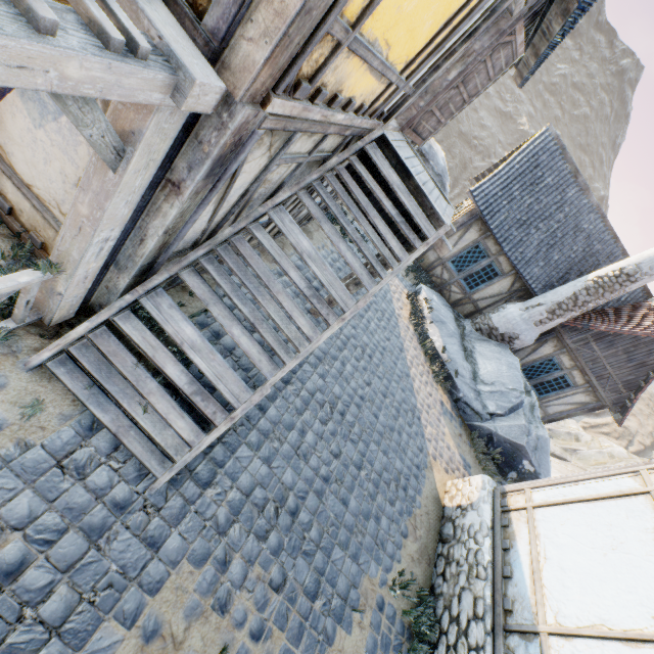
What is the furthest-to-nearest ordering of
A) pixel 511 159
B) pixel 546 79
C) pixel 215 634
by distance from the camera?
1. pixel 546 79
2. pixel 511 159
3. pixel 215 634

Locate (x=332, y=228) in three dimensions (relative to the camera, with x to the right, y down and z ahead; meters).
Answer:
(0.08, -1.33, 4.40)

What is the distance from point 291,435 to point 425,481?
3675 mm

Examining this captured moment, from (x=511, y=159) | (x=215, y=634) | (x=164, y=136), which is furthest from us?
(x=511, y=159)

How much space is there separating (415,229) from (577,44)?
114 meters

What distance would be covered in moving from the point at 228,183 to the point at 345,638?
548 cm

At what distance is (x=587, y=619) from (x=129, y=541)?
18.3ft

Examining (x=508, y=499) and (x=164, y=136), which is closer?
(x=164, y=136)

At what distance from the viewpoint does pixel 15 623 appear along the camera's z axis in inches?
94.3

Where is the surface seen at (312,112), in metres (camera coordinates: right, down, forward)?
(-0.13, -1.87, 2.85)

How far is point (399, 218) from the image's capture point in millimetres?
4770

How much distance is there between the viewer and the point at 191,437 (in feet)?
11.7

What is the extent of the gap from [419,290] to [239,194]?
31.2 feet

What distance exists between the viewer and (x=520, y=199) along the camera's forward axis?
11523 mm

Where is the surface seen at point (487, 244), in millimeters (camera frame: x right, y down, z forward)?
(5925, -3029, 12039)

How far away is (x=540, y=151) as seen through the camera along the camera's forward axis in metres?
11.5

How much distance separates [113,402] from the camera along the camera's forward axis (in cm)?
349

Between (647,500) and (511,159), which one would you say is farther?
(511,159)

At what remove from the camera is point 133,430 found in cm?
342

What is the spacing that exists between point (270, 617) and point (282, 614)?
17cm

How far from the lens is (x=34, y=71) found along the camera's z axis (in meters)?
1.24

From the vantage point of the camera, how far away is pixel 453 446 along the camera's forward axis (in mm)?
8594

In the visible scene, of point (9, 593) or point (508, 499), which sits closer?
point (9, 593)
